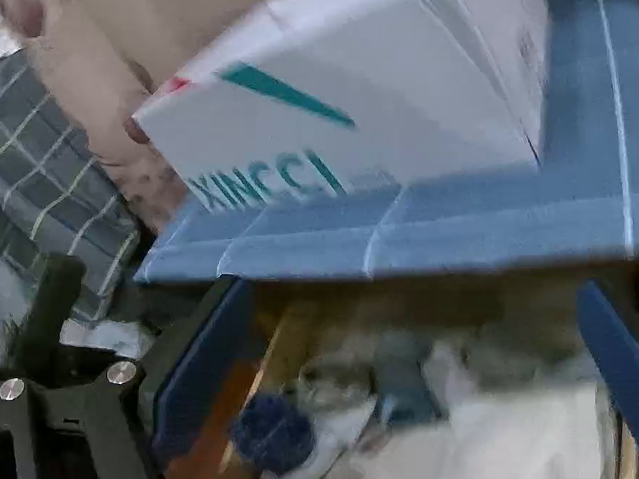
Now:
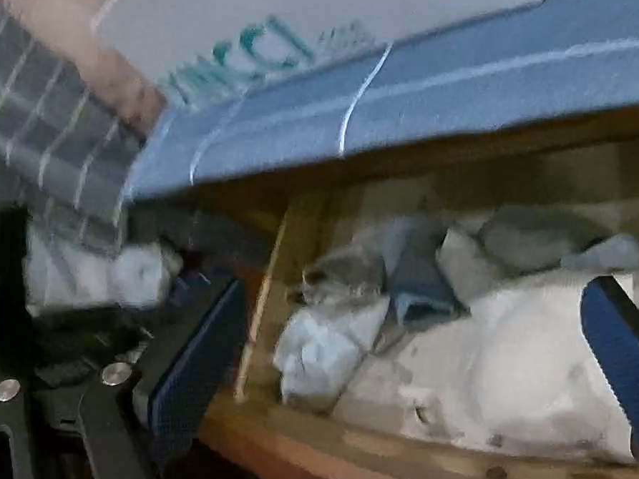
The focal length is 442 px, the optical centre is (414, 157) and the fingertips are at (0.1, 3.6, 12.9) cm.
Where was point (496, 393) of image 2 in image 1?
out of view
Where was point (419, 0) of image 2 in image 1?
[436, 154]
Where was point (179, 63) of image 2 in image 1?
[212, 170]
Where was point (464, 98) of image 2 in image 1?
[468, 239]
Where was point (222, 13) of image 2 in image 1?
[262, 138]
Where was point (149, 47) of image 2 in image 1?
[186, 150]
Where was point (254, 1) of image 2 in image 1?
[294, 135]
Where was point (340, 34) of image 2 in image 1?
[366, 173]
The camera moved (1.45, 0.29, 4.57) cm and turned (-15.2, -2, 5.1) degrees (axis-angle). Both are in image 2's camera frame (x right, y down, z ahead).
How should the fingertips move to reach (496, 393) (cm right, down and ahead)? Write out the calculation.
Same point in image 1: out of view, so can't triangulate
Estimated depth ≈ 24.6 cm
Right of the camera ≈ 5.2 cm
Down from the camera ≈ 14.9 cm
Offset = (right, down, depth) − fingertips = (5.2, 14.9, 24.6) − (0.1, 3.6, 12.9) = (5.1, 11.3, 11.7) cm
Between the fingers? no
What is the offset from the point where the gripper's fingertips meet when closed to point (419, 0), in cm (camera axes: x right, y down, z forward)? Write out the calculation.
Same point in image 1: (436, 154)
Lens distortion: too large to triangulate
Estimated depth ≈ 18.0 cm
Right of the camera ≈ 0.2 cm
Down from the camera ≈ -6.7 cm
Offset = (right, down, depth) − fingertips = (0.2, -6.7, 18.0) − (0.1, 3.6, 12.9) = (0.1, -10.3, 5.1) cm
Between the fingers? no
